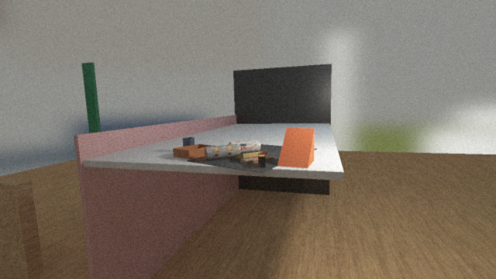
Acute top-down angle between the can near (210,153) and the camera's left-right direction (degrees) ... 24 degrees
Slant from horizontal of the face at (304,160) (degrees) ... 46 degrees
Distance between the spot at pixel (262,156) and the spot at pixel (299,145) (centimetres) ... 14 centimeters
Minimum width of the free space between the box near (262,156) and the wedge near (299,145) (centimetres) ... 4 centimeters
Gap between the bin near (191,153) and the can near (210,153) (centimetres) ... 5 centimeters
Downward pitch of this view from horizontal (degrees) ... 8 degrees
